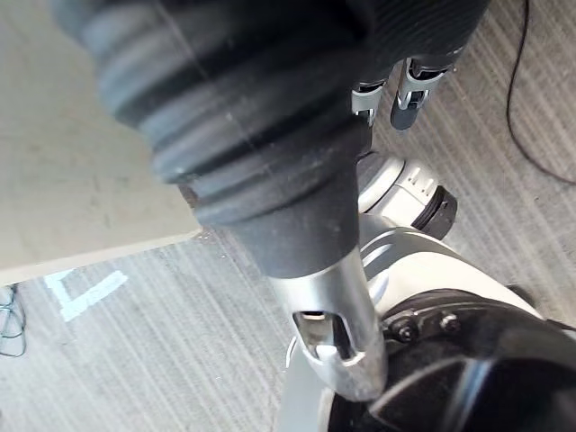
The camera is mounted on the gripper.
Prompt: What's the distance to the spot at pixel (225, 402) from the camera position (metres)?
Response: The depth is 0.738 m.

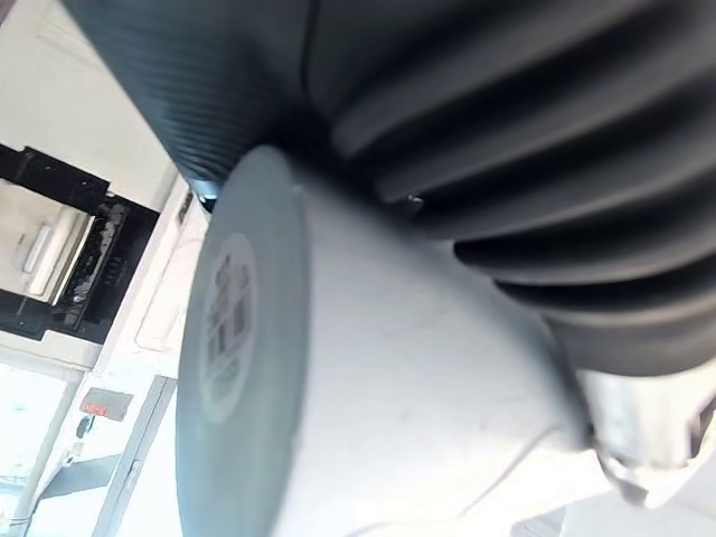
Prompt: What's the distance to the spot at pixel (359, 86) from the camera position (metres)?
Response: The depth is 0.059 m.

